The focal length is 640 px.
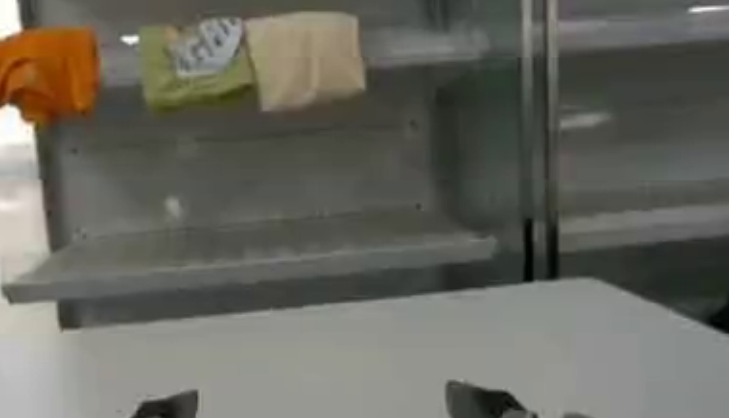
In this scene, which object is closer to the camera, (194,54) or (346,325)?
(346,325)

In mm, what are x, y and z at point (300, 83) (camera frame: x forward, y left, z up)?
(1116, 113, 214)

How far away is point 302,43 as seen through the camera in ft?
3.674

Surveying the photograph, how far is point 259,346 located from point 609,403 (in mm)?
267

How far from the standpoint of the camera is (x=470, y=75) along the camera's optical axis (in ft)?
4.697

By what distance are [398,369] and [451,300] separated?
0.599 feet

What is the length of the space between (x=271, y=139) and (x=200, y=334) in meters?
0.980

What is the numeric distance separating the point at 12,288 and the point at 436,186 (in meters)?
0.946

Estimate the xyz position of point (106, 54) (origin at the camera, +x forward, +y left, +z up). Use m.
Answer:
(1.107, 0.454, 0.270)

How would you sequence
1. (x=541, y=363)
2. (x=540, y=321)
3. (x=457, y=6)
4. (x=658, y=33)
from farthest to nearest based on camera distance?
(x=457, y=6) → (x=658, y=33) → (x=540, y=321) → (x=541, y=363)

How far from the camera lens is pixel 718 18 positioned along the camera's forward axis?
128.8 cm

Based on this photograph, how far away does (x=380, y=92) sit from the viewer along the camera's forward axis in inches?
59.36

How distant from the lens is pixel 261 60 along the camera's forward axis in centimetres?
110.2

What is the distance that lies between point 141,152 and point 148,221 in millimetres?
161

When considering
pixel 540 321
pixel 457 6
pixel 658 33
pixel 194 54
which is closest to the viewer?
pixel 540 321

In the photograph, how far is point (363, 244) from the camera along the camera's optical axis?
47.87 inches

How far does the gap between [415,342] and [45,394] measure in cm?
28.4

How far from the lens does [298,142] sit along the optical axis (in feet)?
4.912

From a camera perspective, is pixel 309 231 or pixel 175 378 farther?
pixel 309 231

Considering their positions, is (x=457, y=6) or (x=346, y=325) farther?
(x=457, y=6)

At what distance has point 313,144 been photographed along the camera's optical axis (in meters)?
1.503

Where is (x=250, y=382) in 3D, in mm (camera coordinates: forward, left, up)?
(440, 82, -124)

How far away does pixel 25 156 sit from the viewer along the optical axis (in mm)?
1597
